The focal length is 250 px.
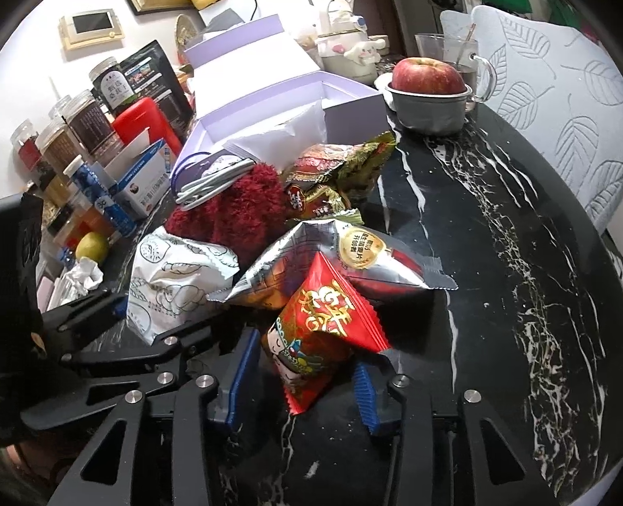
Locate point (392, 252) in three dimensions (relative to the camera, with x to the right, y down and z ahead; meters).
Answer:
(0.034, 0.000, 0.101)

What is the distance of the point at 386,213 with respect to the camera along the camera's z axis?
17.6cm

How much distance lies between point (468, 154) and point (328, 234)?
0.189 m

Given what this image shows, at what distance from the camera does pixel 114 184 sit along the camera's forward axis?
251 mm

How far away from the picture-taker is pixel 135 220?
303 mm

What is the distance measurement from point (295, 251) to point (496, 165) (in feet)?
0.691

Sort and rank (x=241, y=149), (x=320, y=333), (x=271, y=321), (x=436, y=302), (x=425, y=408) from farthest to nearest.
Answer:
1. (x=241, y=149)
2. (x=271, y=321)
3. (x=436, y=302)
4. (x=320, y=333)
5. (x=425, y=408)

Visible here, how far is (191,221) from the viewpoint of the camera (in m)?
0.156

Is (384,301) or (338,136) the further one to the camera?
(338,136)

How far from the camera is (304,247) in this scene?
12.4cm

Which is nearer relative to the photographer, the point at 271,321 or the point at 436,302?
the point at 436,302

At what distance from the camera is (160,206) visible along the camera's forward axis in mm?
305

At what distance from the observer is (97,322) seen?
11.3 cm

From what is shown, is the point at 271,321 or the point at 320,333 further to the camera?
the point at 271,321

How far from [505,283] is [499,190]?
0.303 feet

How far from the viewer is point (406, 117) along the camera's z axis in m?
0.218

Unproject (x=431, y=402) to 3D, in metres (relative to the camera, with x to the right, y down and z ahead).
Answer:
(0.039, 0.047, 0.062)

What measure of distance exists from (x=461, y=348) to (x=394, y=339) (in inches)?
1.49

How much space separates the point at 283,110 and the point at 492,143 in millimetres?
322

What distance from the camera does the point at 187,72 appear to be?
1.712 ft

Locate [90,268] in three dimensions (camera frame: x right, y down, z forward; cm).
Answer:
(-30.0, 1.5, 23.7)

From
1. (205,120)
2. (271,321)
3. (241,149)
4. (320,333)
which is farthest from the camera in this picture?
(205,120)

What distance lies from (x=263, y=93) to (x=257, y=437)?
0.437 m
